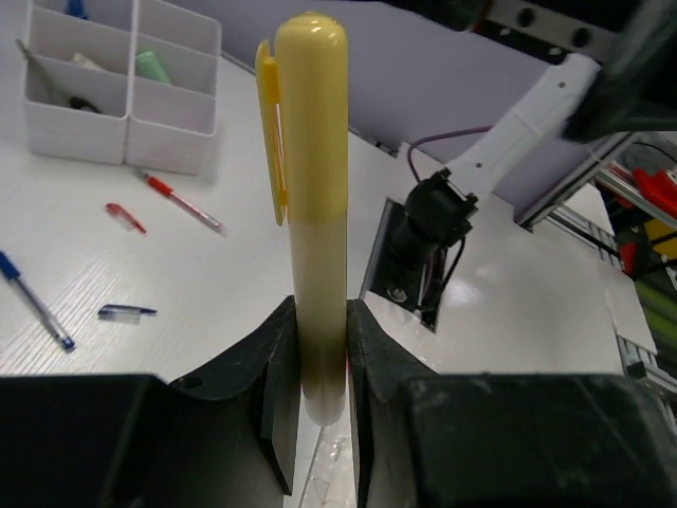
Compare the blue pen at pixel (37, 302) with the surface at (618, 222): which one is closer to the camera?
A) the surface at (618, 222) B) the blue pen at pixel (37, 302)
B
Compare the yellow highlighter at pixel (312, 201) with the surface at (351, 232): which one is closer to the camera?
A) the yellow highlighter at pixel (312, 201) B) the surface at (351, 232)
A
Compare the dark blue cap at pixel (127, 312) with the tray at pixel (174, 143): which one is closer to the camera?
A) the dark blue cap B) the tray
A
